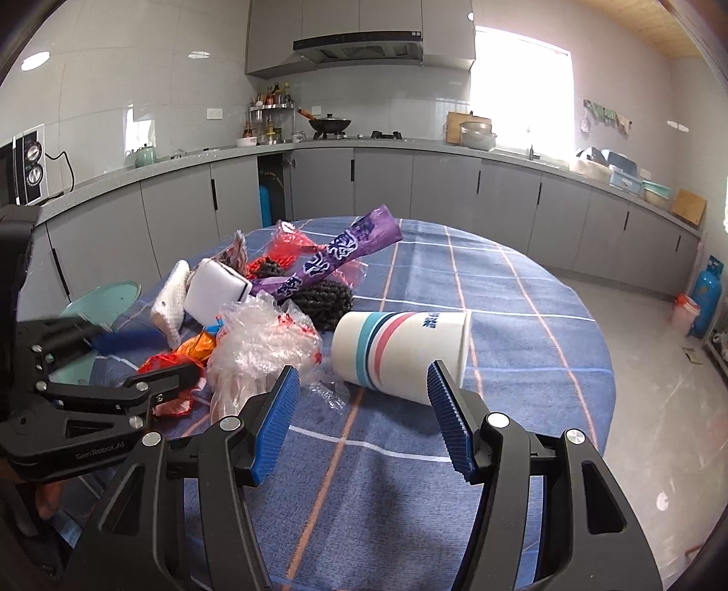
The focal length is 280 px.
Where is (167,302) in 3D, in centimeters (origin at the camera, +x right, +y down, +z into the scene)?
(-17.2, 0.4, 20.9)

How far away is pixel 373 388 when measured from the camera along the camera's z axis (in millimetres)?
179

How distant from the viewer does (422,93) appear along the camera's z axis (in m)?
1.773

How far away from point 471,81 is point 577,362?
2.397 m

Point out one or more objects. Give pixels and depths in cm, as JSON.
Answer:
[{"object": "blue checked tabletop", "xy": [523, 318], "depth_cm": 26.8}, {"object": "long purple wrapper", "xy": [337, 255], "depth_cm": 26.0}, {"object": "paper cup", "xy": [401, 355], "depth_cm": 16.1}, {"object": "white folded cloth", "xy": [171, 296], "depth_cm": 21.9}, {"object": "white sponge block", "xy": [216, 296], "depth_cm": 23.1}]

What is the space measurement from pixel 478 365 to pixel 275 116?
2.626 meters

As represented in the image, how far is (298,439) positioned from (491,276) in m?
0.321

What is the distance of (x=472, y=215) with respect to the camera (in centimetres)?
168.1

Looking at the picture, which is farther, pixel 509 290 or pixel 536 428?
pixel 509 290

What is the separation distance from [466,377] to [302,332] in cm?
12.9

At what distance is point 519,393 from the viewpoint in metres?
0.180

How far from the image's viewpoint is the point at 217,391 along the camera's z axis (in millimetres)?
145

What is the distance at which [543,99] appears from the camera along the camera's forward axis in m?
1.508

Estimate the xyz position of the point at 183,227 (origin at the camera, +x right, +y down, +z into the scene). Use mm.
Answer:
(-724, -288, 960)

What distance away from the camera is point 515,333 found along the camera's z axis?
0.815ft

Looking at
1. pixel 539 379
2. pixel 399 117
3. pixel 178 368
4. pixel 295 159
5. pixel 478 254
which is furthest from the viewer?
pixel 399 117

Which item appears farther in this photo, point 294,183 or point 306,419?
point 294,183

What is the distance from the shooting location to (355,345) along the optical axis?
17.6 cm
